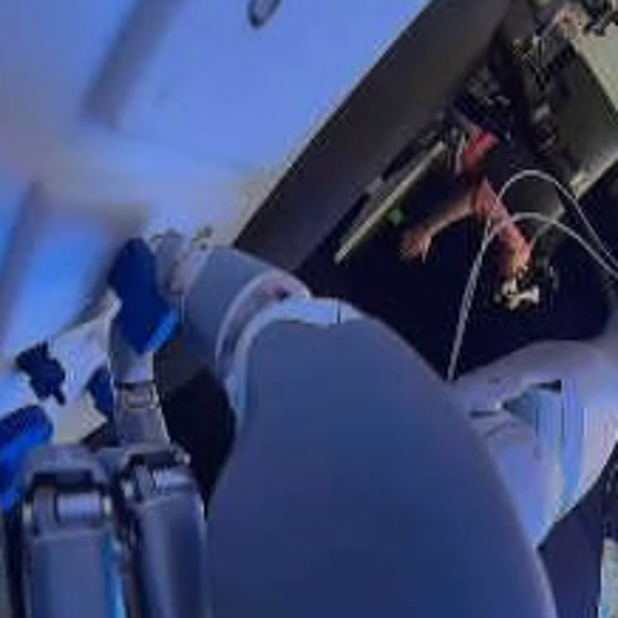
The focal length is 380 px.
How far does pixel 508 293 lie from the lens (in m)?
1.853

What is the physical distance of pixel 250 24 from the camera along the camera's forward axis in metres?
0.090

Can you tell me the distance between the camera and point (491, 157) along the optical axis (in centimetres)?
143.4

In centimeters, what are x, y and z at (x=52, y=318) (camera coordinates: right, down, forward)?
(-8.1, 0.0, 10.6)

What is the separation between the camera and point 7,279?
7.9cm

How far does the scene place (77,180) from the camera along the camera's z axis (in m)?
0.081

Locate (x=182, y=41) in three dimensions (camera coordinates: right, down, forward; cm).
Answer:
(-2.5, -4.8, 7.6)

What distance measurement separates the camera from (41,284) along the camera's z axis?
3.55 inches

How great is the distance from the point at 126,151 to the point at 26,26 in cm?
4.3

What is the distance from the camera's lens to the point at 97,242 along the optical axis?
10.5cm

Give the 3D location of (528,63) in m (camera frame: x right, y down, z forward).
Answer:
(0.279, -0.251, 0.427)

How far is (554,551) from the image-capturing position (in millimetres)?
1874

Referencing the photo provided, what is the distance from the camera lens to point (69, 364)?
0.508 feet
